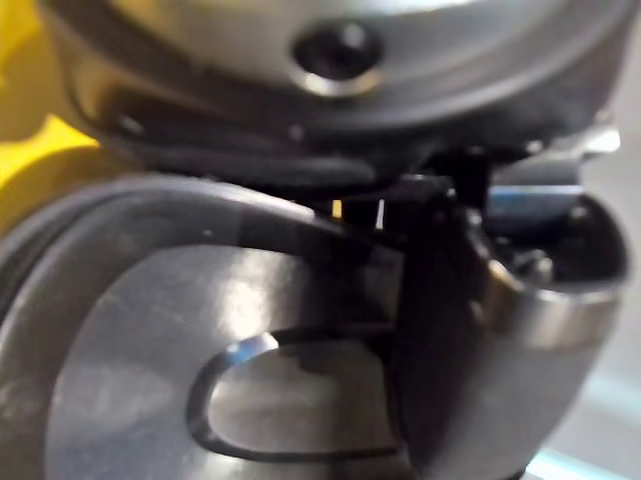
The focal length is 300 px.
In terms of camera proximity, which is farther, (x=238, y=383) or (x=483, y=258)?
(x=238, y=383)

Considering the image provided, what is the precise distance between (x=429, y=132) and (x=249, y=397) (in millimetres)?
82

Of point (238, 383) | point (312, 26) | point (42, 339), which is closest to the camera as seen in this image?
point (312, 26)

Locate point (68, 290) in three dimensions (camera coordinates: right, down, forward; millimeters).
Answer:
(-56, 7, 62)

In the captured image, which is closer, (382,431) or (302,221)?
(302,221)

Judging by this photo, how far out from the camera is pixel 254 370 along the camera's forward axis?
0.09m

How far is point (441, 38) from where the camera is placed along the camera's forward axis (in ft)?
0.14

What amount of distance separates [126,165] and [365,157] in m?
0.08

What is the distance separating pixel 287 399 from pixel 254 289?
0.121 ft

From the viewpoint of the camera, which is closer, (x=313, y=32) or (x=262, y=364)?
(x=313, y=32)

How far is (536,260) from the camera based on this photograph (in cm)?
4.7

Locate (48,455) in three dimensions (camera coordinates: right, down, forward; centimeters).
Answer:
(-6.8, 4.7, 6.8)

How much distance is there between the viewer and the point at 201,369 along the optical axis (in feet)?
0.26

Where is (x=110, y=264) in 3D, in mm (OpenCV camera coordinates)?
(-49, 2, 65)

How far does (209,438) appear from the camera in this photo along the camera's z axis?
0.09 meters

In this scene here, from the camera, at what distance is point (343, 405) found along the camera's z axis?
0.09m

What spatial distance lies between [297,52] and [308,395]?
86mm

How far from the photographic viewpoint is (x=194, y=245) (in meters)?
0.07

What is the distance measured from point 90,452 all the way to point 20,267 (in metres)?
0.05

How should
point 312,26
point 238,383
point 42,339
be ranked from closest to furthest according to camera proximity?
point 312,26
point 42,339
point 238,383

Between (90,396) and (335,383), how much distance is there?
6.2cm

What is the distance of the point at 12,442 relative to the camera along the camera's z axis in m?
0.06

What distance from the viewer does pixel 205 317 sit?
0.08 meters
